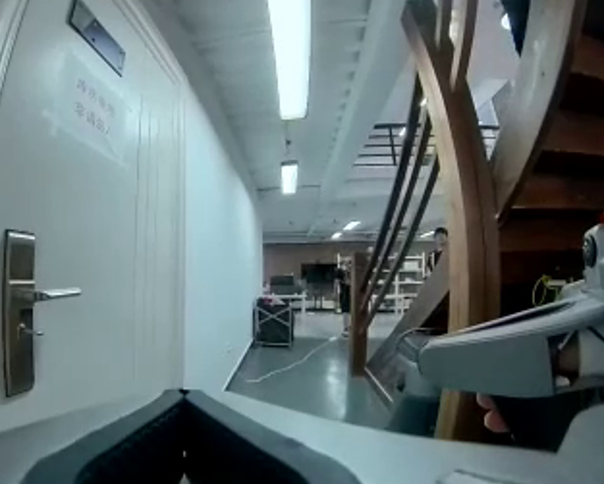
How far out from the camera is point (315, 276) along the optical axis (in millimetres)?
4114

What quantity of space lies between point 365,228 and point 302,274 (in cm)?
107.1

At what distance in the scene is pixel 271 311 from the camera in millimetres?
3795

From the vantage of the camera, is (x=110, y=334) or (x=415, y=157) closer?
(x=110, y=334)

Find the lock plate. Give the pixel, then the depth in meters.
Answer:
[18, 336], 0.342 meters

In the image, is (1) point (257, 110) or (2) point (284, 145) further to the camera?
(2) point (284, 145)

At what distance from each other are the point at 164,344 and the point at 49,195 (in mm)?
780

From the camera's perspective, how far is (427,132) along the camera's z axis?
150.6 cm

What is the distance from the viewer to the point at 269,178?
364.6cm

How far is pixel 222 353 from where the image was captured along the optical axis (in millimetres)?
2055

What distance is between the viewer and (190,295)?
4.462 ft

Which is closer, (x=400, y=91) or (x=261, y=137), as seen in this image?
(x=400, y=91)

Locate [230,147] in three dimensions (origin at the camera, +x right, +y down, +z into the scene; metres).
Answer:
(-0.597, -0.856, 2.514)

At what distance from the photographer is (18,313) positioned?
0.348 metres

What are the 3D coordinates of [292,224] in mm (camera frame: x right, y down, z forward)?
(-125, -237, 4084)

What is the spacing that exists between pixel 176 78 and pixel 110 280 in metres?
1.050

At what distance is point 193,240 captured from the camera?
144.1 centimetres

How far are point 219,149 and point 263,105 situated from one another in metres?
0.634
